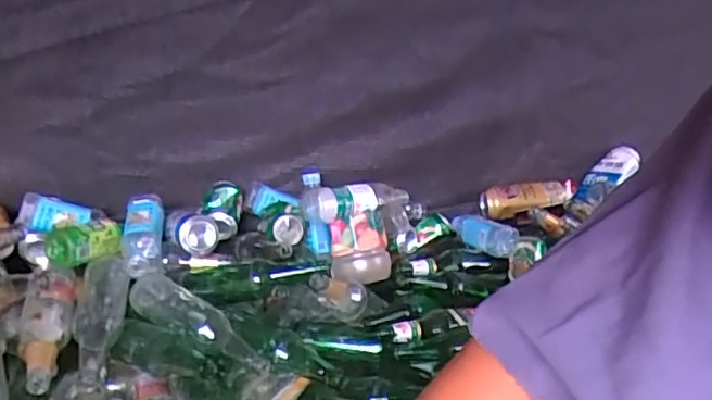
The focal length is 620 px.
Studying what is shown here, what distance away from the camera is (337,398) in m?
0.94

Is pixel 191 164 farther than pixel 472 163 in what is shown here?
No

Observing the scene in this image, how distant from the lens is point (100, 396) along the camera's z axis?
0.90 metres

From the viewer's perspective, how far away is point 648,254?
260 millimetres

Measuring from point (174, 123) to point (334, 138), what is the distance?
0.29 meters

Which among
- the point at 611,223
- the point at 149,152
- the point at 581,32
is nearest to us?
the point at 611,223

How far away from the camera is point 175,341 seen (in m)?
0.84

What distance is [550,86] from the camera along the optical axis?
1.21 m

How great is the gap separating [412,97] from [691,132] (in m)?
0.92

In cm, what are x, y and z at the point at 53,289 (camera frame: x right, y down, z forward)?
(-44.4, 13.1, 90.3)

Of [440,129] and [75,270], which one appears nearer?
[75,270]

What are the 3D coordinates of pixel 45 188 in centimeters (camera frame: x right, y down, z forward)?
(-56.3, -2.1, 111.3)

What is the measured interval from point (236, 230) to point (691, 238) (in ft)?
2.99

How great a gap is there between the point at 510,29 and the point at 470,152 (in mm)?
260

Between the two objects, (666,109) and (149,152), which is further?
(666,109)

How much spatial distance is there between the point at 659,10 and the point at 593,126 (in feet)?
0.83

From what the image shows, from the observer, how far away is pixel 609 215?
28.8cm

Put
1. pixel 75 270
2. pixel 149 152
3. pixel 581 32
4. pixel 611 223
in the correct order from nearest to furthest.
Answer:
pixel 611 223 → pixel 75 270 → pixel 149 152 → pixel 581 32

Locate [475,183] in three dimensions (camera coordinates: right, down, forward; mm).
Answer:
(248, -35, 1274)

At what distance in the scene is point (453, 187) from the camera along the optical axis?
1.27m

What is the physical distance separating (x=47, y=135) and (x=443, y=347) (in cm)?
75.1

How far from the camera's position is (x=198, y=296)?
994mm

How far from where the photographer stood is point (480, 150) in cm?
124.4
